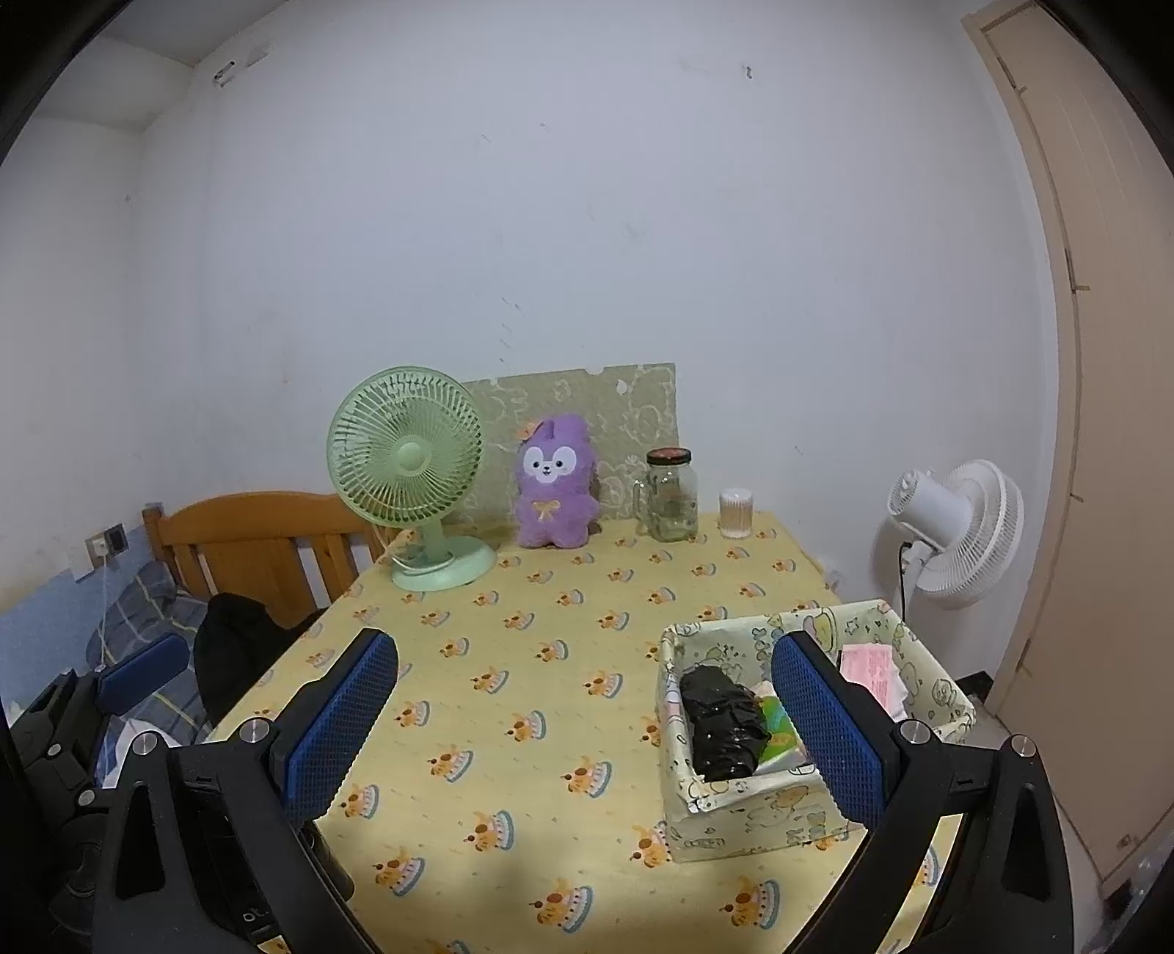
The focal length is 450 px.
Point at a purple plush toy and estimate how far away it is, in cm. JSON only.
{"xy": [555, 485], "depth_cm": 72.5}
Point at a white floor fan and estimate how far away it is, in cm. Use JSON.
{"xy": [954, 529], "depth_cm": 60.1}
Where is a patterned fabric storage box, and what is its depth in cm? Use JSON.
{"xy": [742, 804], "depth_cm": 18.7}
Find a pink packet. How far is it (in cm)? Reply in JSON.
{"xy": [874, 672], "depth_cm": 24.7}
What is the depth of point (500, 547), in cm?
77.7
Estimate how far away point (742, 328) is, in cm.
72.1
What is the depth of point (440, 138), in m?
0.623
